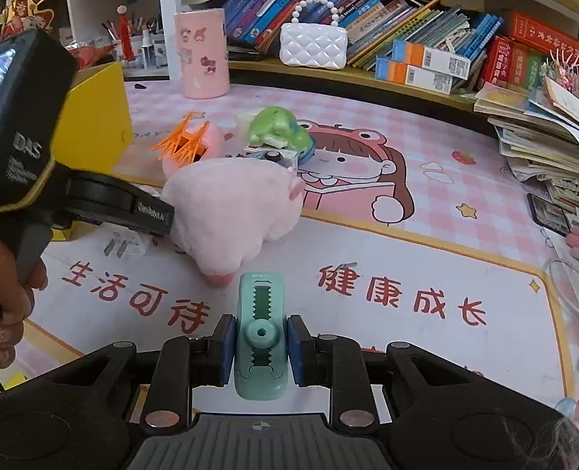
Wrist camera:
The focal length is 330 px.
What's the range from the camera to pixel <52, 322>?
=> Depth: 19.4 cm.
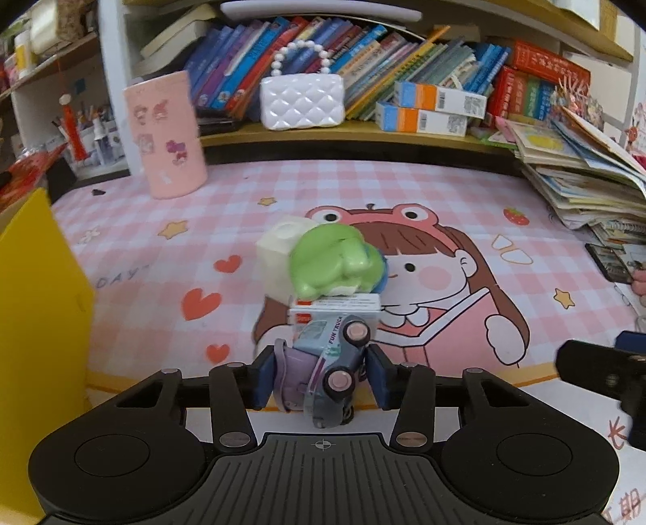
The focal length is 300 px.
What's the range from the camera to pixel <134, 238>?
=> Depth: 28.9 cm.
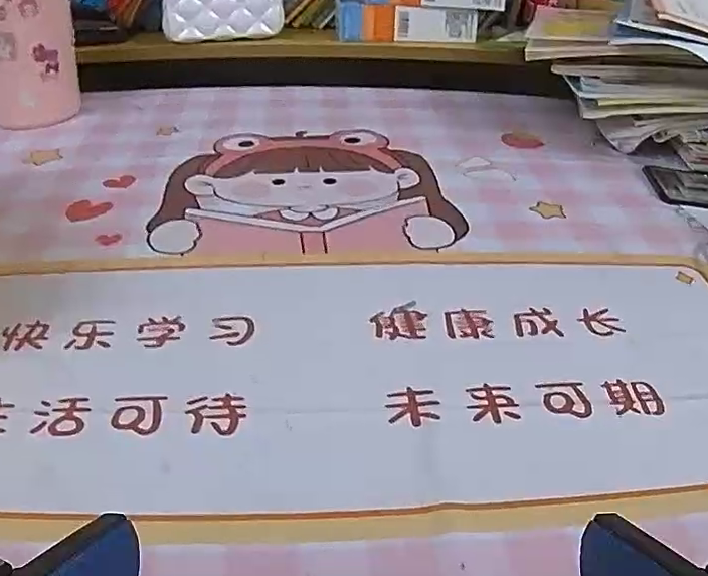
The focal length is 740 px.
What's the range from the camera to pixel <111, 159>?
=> Depth: 57.3 cm.
